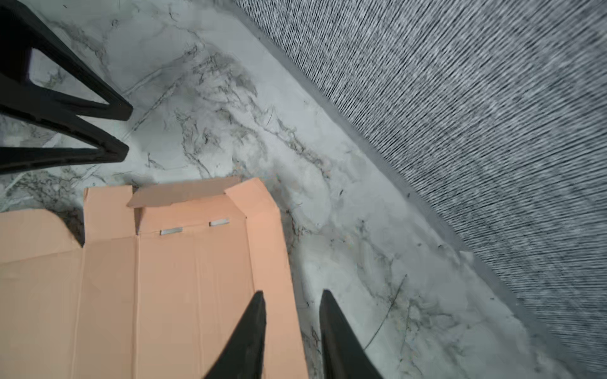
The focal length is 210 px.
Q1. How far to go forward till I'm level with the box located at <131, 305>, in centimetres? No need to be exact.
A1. Looks like 6 cm.

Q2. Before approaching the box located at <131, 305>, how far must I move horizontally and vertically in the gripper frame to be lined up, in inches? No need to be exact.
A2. Move 5 in to the left and 3 in down.

